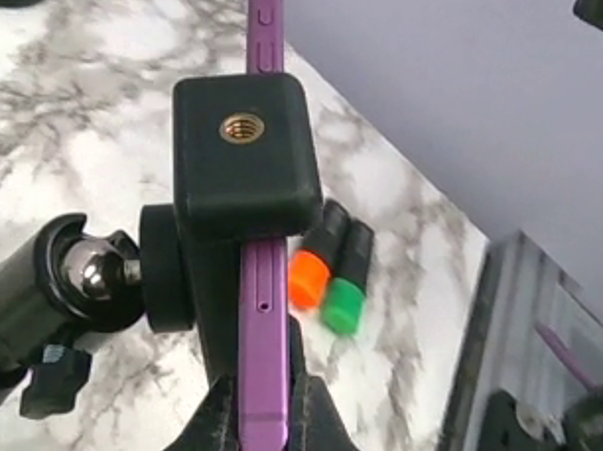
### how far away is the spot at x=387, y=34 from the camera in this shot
26.5 inches.

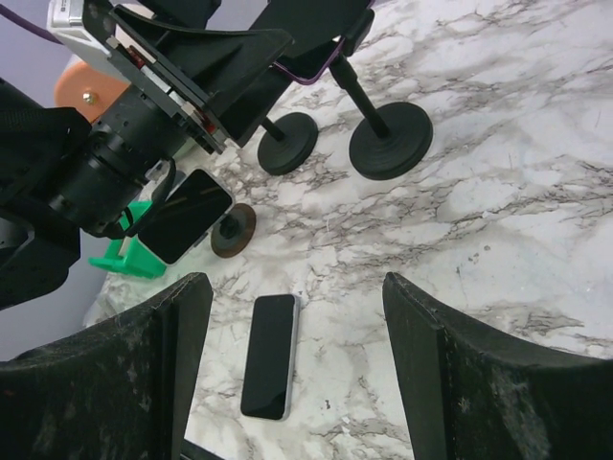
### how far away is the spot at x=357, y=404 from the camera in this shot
15.0 inches.

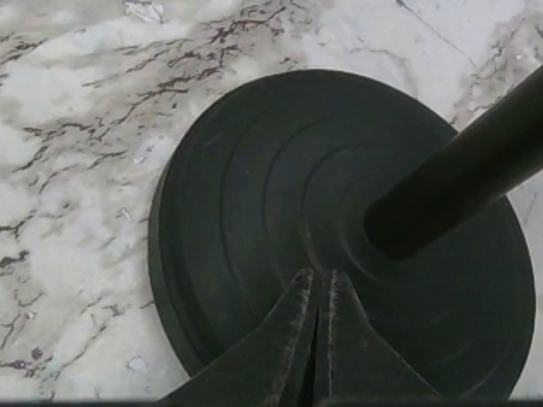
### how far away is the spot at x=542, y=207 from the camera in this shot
9.1 inches.

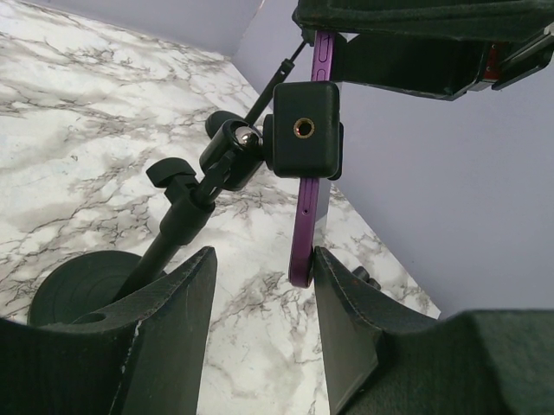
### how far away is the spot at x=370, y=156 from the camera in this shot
26.1 inches.

